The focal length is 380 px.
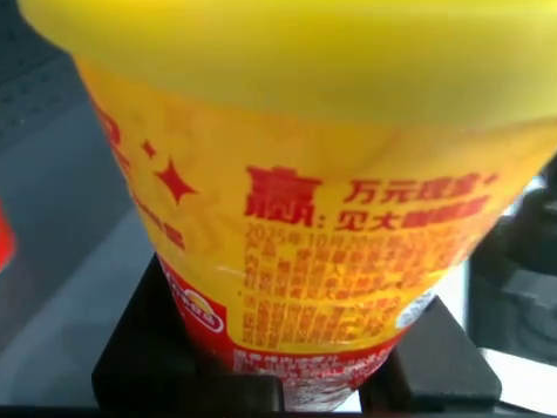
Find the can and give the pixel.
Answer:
(311, 233)

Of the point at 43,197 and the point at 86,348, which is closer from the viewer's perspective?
the point at 86,348

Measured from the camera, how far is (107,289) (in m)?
0.257

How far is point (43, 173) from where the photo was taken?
33.1 cm

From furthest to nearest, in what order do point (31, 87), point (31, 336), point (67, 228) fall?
1. point (31, 87)
2. point (67, 228)
3. point (31, 336)

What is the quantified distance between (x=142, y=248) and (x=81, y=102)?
24.6 cm

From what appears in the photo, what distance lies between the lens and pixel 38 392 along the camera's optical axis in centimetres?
19.8

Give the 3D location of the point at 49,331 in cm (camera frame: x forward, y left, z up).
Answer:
(22.5, 14.3, -7.7)

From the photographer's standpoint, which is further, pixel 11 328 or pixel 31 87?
pixel 31 87

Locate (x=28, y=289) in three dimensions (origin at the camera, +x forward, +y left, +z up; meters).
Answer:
(0.243, 0.169, -0.055)

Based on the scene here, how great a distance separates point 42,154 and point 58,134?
37mm

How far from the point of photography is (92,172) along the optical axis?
0.345 meters

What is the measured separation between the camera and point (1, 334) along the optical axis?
0.217m

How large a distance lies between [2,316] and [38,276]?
1.36 inches

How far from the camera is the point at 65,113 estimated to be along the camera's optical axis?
40.9cm

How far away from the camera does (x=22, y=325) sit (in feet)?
0.733

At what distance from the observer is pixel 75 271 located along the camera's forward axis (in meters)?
0.261

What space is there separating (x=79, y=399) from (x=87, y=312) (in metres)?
0.057
